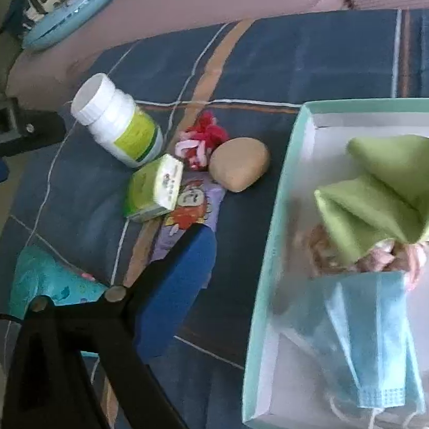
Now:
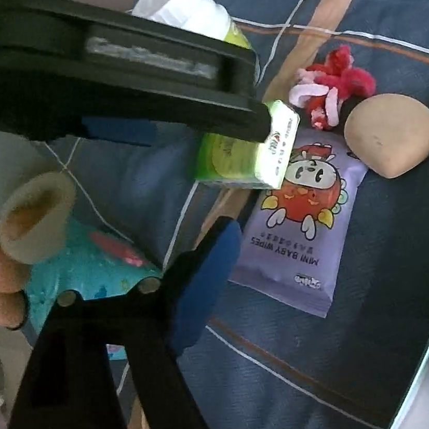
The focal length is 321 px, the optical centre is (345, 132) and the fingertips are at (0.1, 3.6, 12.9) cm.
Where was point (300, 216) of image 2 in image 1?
[187, 225]
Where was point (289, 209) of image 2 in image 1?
[180, 223]
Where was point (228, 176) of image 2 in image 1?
[141, 208]
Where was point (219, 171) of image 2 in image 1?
[137, 206]
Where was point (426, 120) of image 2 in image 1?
[257, 150]
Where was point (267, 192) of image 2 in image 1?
[167, 215]
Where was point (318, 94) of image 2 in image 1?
[192, 146]
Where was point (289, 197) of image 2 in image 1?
[180, 215]
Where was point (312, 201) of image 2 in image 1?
[192, 214]
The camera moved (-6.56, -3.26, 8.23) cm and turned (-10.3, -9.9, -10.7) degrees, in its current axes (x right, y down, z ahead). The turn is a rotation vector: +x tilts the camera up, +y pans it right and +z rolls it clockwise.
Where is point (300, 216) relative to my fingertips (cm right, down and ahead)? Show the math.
In image 1: (187, 225)
Lens distortion: too large to triangulate
Depth: about 15.8 cm
Right of the camera = (x - centre x) * depth / focal length = (300 - 345) * 15.8 / 321 = -2.2 cm
Down from the camera = (y - centre y) * depth / focal length = (216 - 132) * 15.8 / 321 = 4.1 cm
From the fingertips = (right, down, depth) - fingertips = (-2.2, 4.1, 15.8) - (0.1, 3.6, 12.9) = (-2.3, 0.5, 2.9) cm
If I closed now, would that point be between the fingertips? no
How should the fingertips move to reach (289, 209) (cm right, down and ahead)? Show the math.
In image 1: (180, 223)
Lens distortion: too large to triangulate
Depth: about 16.1 cm
Right of the camera: about -2.9 cm
Down from the camera: about 4.0 cm
From the fingertips = (right, down, depth) - fingertips = (-2.9, 4.0, 16.1) - (0.1, 3.6, 12.9) = (-3.0, 0.4, 3.2) cm
If I closed now, would that point be between the fingertips? no
